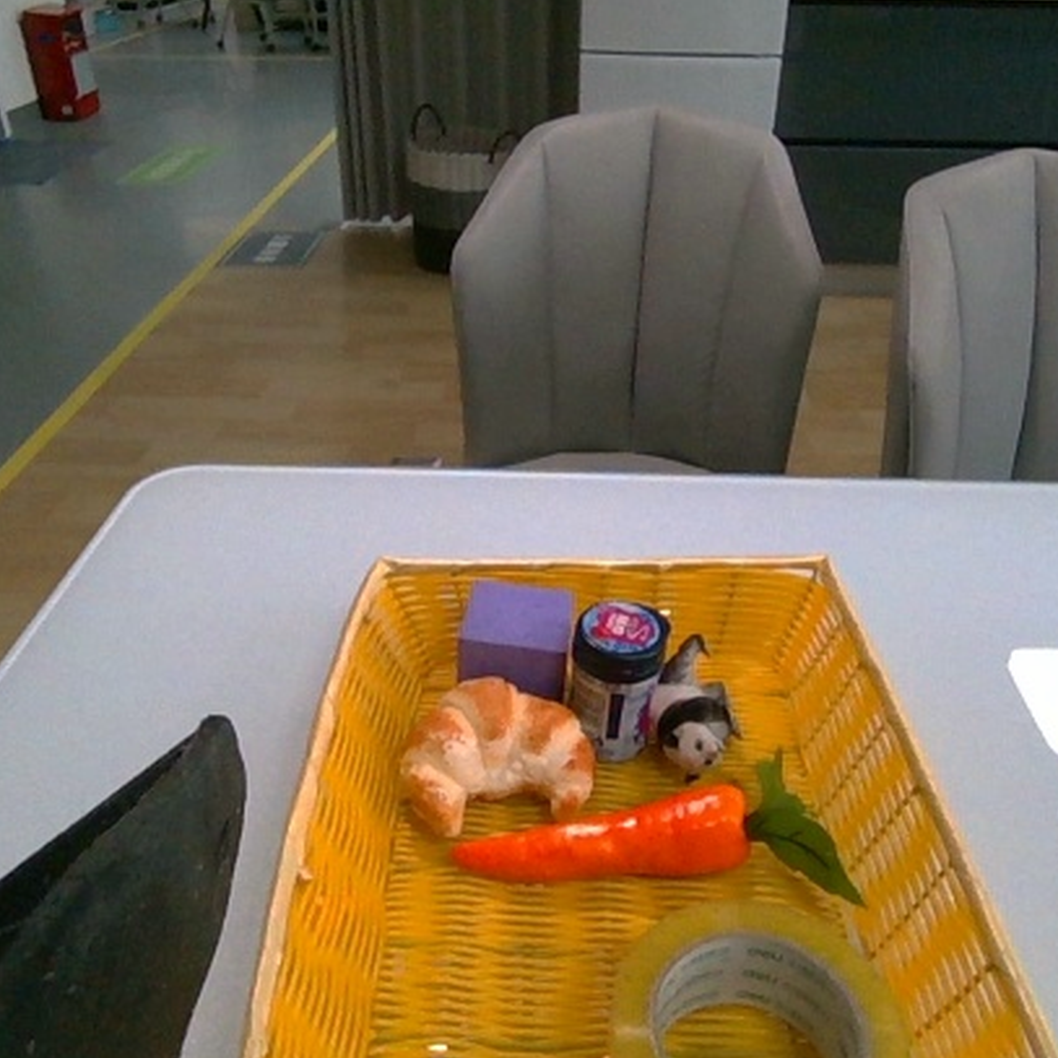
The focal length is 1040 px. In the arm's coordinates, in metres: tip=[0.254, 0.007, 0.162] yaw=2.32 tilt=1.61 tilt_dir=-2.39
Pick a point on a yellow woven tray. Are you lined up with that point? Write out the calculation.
Yellow woven tray: at (432, 999)
Going straight down, the gripper lands: below the picture
Error right in the picture ≈ -0.052 m
Error up in the picture ≈ 0.213 m
Picture right, in the arm's axes = (cos(yaw), sin(yaw)) = (cos(2.32), sin(2.32)) = (-0.681, 0.732)
Picture up, in the arm's axes = (-sin(yaw), cos(yaw)) = (-0.732, -0.681)
Move = error right × picture right + error up × picture up = -0.052 × (-0.681, 0.732) + 0.213 × (-0.732, -0.681) = (-0.121, -0.183) m
New position = tip + move = (0.254, 0.007) + (-0.121, -0.183) = (0.133, -0.176) m
Distance to move = √((-0.121)² + (-0.183)²) = 0.219 m
Lined up (within 0.02 m)? 0.219 ≥ 0.02, so no
